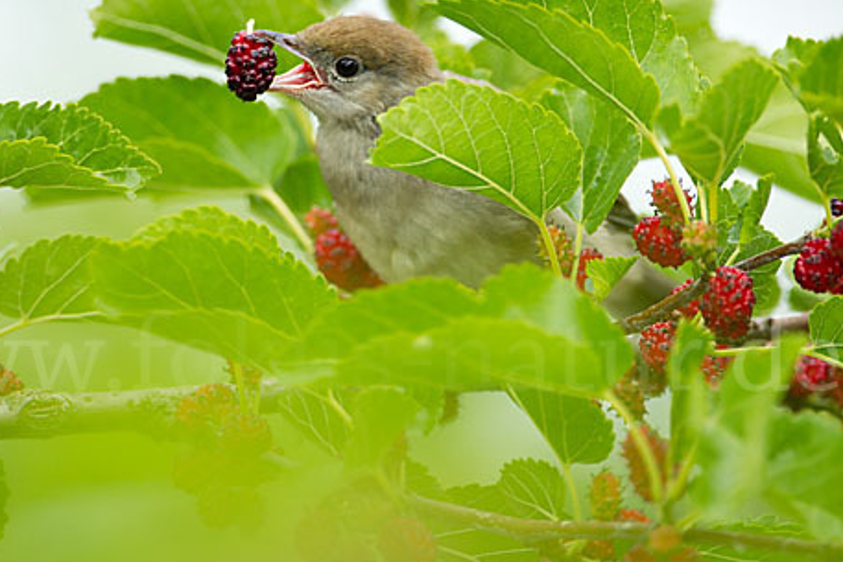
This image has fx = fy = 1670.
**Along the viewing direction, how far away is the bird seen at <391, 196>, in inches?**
13.1

